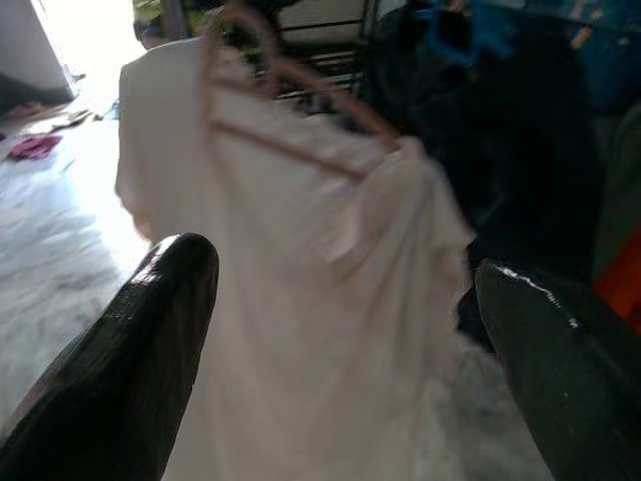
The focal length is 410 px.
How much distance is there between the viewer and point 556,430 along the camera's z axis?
2.80 inches

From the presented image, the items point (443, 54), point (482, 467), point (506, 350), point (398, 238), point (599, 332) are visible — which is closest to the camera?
point (599, 332)

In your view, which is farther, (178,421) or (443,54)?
(443,54)

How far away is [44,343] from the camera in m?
1.029

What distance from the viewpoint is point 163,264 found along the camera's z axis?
8.0cm

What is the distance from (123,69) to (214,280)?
0.375m

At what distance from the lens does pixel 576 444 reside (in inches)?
2.62

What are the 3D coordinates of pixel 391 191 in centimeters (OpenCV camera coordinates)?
(5.3, -3.6, 31.3)

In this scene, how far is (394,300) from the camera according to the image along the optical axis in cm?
35.5

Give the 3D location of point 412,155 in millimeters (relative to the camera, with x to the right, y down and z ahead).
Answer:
(68, -62, 304)

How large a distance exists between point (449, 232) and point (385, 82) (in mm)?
224

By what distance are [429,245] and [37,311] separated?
1197 millimetres

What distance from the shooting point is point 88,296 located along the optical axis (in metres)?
1.150

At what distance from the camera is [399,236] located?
327 mm

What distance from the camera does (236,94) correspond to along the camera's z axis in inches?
13.97

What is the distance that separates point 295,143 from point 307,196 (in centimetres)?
4.6

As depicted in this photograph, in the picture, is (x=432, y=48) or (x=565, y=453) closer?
(x=565, y=453)
